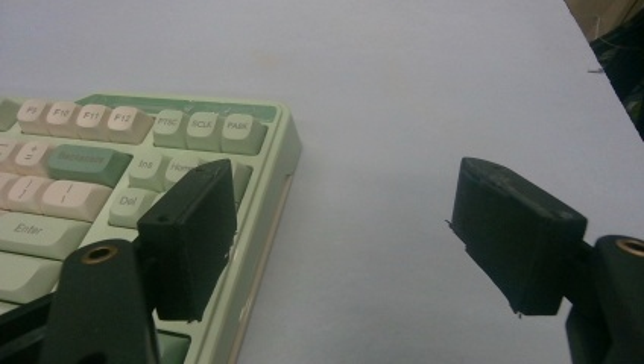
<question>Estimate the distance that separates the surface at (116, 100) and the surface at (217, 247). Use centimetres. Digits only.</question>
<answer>15.5</answer>
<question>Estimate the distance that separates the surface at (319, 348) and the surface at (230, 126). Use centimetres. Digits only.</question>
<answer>10.7</answer>
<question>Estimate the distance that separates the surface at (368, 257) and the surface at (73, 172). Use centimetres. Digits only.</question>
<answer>14.5</answer>
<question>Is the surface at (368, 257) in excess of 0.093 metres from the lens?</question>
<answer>Yep.</answer>
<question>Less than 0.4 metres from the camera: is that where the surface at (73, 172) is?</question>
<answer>Yep.</answer>
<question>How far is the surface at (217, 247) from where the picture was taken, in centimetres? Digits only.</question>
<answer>8.5</answer>
